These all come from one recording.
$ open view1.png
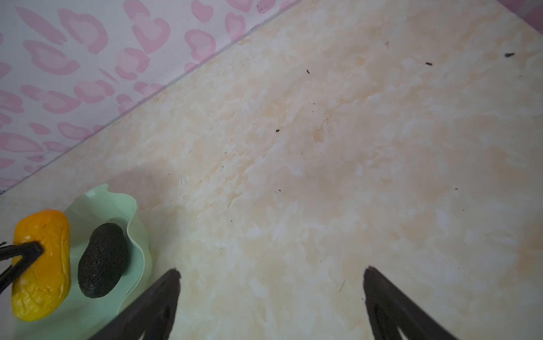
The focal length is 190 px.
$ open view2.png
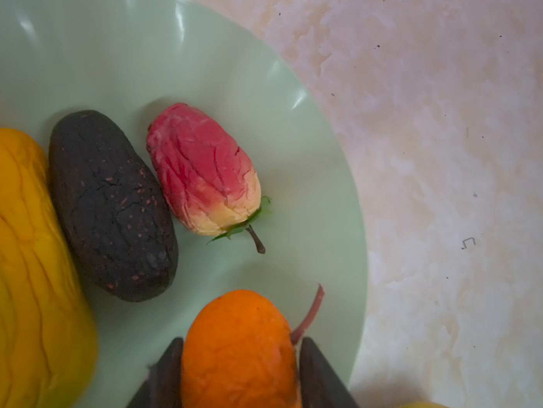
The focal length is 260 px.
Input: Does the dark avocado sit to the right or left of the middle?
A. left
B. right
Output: A.
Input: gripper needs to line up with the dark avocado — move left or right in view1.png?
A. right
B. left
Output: B.
